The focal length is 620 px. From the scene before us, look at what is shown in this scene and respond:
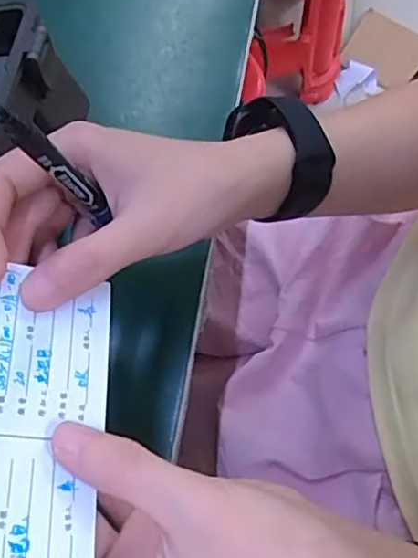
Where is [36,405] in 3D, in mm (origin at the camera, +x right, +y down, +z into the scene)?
(-63, 46, 229)

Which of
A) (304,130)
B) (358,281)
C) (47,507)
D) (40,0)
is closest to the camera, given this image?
(47,507)

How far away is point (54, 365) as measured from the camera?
9.35 inches

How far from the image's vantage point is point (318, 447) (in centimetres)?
43.6

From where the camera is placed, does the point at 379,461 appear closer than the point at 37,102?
No

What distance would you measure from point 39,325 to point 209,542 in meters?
0.099

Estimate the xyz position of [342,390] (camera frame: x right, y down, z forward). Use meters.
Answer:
(0.090, 0.074, 0.433)

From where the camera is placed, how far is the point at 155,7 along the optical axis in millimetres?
426

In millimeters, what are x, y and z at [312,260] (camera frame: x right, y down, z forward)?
(79, -15, 476)

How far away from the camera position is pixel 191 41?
1.386 feet

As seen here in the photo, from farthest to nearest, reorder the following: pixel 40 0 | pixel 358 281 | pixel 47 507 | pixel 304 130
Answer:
pixel 358 281
pixel 40 0
pixel 304 130
pixel 47 507

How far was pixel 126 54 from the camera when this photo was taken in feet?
1.330

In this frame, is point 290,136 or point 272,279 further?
point 272,279

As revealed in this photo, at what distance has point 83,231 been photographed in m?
0.294

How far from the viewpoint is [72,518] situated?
0.221 metres

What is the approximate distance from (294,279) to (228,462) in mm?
141

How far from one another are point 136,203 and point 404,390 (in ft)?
0.755

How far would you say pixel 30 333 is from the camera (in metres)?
0.237

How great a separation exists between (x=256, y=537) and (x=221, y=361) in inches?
11.42

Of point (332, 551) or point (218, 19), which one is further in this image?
point (218, 19)

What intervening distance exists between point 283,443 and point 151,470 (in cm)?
24.1

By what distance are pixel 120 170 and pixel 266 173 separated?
73mm

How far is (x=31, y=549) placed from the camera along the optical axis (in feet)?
0.690
